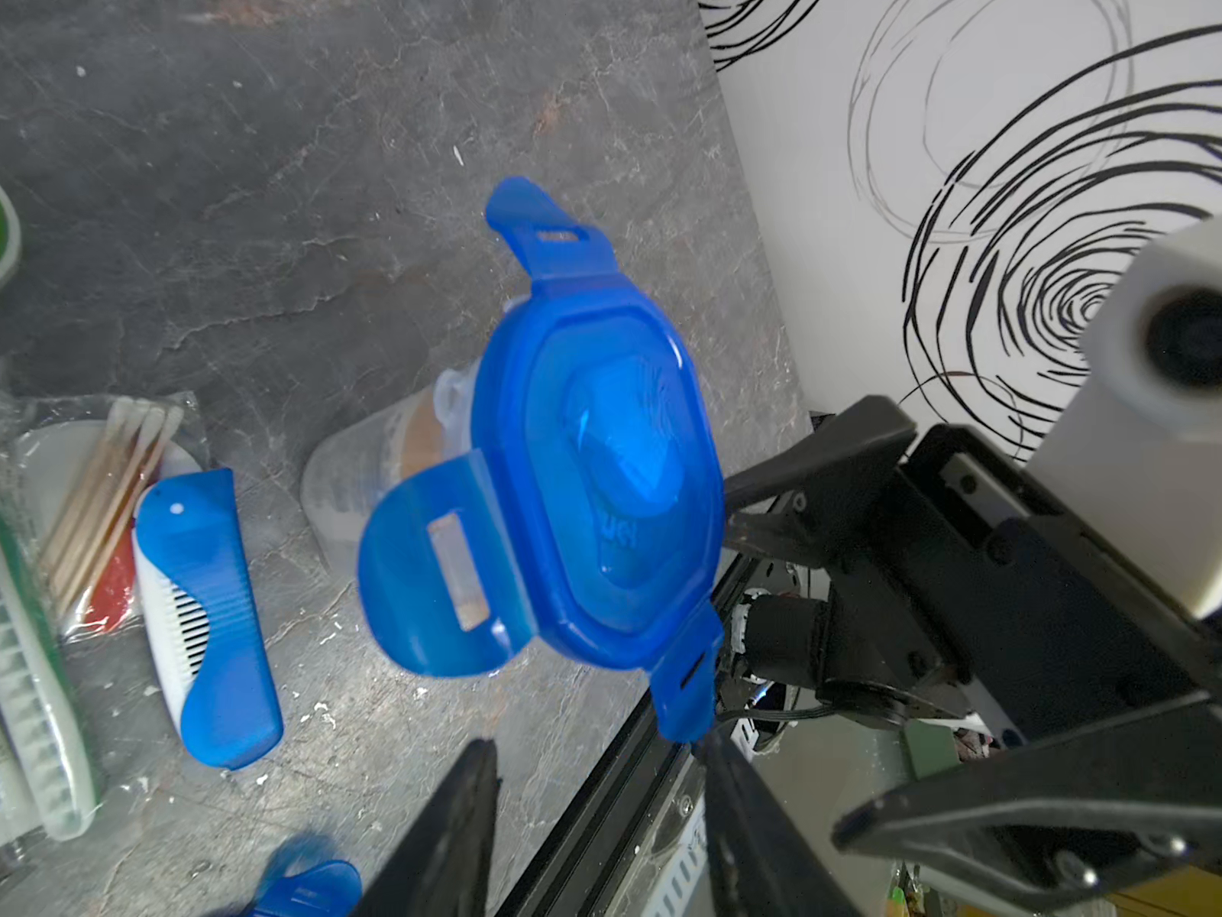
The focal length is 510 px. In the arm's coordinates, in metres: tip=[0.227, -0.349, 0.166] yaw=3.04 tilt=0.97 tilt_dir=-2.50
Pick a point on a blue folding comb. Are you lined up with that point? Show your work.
Blue folding comb: pixel (202, 625)
Spot straight below the gripper: (309, 638)
Gap right in the picture: about -0.035 m
Gap up in the picture: about 0.009 m
Picture right, in the arm's axes = (cos(yaw), sin(yaw)) = (cos(3.04), sin(3.04)) = (-0.995, 0.101)
Picture up, in the arm's axes = (-sin(yaw), cos(yaw)) = (-0.101, -0.995)
Move = gap right * picture right + gap up * picture up = -0.035 * (-0.995, 0.101) + 0.009 * (-0.101, -0.995) = (0.034, -0.012) m
Target = tip + move = (0.227, -0.349) + (0.034, -0.012) = (0.261, -0.361) m
Length of the move = sqrt(0.034^2 + (-0.012)^2) = 0.036 m
Lined up (within 0.02 m)? 0.036 >= 0.02, so no
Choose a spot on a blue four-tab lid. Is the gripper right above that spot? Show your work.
Blue four-tab lid: pixel (589, 393)
Spot straight below the gripper: (309, 638)
Gap right in the picture: about 0.006 m
Gap up in the picture: about 0.067 m
Picture right, in the arm's axes = (cos(yaw), sin(yaw)) = (cos(3.04), sin(3.04)) = (-0.995, 0.101)
Picture up, in the arm's axes = (-sin(yaw), cos(yaw)) = (-0.101, -0.995)
Move = gap right * picture right + gap up * picture up = 0.006 * (-0.995, 0.101) + 0.067 * (-0.101, -0.995) = (-0.013, -0.066) m
Target = tip + move = (0.227, -0.349) + (-0.013, -0.066) = (0.214, -0.415) m
Length of the move = sqrt((-0.013)^2 + (-0.066)^2) = 0.067 m
Lined up (within 0.02 m)? 0.067 >= 0.02, so no
